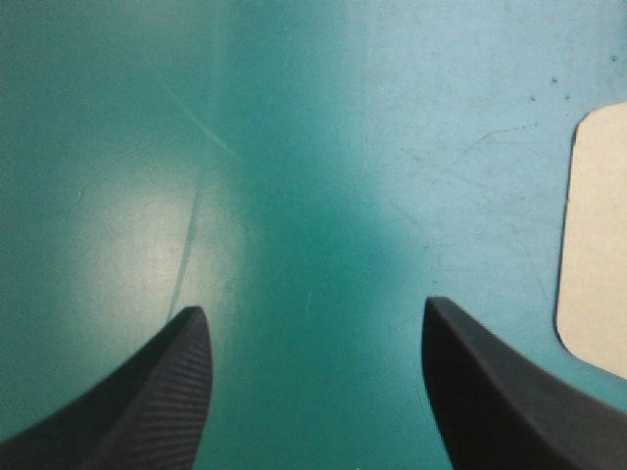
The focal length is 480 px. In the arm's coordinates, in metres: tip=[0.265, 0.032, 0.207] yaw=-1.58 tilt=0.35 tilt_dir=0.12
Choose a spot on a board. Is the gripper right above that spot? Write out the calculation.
Board: pixel (598, 245)
Where the gripper would land: (325, 265)
Gap right in the image ≈ 0.135 m
Gap up in the image ≈ 0.008 m
Image right, in the arm's axes = (cos(yaw), sin(yaw)) = (cos(-1.58), sin(-1.58)) = (-0.009, -1.000)
Image up, in the arm's axes = (-sin(yaw), cos(yaw)) = (1.000, -0.009)
Move = gap right · image right + gap up · image up = 0.135 · (-0.009, -1.000) + 0.008 · (1.000, -0.009) = (0.007, -0.135) m
New position = tip + move = (0.265, 0.032) + (0.007, -0.135) = (0.272, -0.103) m
Length of the move = √(0.007² + (-0.135)²) = 0.135 m
Lined up (within 0.02 m)? 0.135 ≥ 0.02, so no
